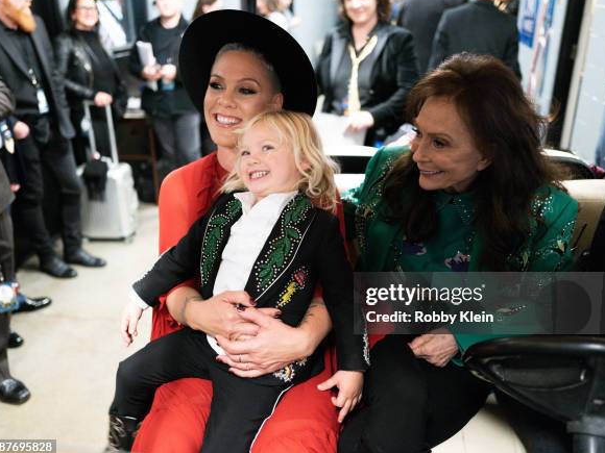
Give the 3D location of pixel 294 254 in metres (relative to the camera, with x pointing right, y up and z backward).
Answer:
(-0.02, -0.06, -1.19)

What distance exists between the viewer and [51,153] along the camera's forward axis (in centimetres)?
322

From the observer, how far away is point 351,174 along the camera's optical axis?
1.82 meters

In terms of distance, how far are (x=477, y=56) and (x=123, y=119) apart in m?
3.22

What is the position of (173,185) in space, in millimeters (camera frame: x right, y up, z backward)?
(-314, 99, -1374)

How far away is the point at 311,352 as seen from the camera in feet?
3.97

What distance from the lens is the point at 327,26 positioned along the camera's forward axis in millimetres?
3164

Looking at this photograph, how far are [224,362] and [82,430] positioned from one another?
115 cm

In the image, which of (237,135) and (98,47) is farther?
(98,47)

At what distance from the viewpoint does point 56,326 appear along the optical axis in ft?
9.14

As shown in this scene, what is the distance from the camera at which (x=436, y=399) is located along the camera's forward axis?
1.34 metres

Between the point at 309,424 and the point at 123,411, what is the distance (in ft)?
1.45

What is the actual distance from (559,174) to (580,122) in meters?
1.99

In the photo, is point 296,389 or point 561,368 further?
point 296,389

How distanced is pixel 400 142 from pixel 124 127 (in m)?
3.02

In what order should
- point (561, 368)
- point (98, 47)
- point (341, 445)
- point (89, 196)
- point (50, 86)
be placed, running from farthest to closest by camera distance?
point (89, 196) → point (50, 86) → point (98, 47) → point (341, 445) → point (561, 368)

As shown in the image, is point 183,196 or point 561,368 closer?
point 561,368

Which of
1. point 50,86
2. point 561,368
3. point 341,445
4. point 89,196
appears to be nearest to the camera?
point 561,368

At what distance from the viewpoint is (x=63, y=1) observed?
1.38 m

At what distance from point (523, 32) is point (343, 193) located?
2.83 m

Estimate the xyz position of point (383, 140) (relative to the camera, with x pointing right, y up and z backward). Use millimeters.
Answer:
(285, 305, -1995)

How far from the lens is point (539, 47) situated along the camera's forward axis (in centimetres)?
350

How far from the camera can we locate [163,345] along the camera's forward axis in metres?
1.29
